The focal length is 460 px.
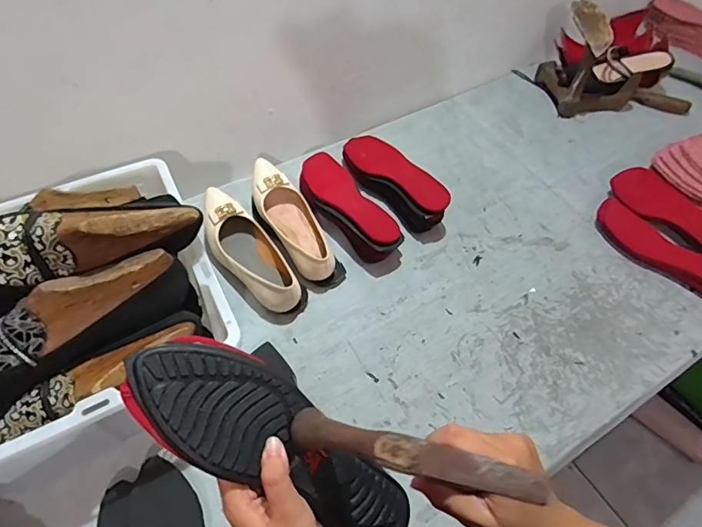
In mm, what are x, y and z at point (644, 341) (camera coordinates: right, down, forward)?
(437, 116, 683)

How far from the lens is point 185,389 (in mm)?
312

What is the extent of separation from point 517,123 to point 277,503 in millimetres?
927

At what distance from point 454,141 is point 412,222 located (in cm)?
27.3

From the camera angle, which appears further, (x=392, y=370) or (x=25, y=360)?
(x=392, y=370)

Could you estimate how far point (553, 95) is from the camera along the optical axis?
104.5cm

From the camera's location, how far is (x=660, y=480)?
4.130 ft

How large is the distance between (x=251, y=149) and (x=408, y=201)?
0.307 meters

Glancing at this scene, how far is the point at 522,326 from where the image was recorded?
2.282 feet

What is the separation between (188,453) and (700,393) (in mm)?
1643

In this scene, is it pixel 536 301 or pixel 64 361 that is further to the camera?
pixel 536 301

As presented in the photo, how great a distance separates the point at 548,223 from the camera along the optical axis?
81.7cm

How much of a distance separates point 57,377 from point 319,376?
31.3 cm

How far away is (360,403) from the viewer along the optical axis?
62.0 cm

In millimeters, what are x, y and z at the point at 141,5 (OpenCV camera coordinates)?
(-273, -335, 590)

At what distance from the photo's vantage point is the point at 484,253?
0.782 meters

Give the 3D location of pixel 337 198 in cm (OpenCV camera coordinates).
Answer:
(-2.4, -10.9, 77.3)

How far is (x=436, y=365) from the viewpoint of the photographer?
65.5 cm

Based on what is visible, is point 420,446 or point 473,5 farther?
point 473,5

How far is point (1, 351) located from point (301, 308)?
1.213 feet

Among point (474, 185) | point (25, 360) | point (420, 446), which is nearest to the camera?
point (420, 446)

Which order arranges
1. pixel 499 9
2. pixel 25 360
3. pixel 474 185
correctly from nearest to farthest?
pixel 25 360, pixel 474 185, pixel 499 9

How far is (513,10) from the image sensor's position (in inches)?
39.18
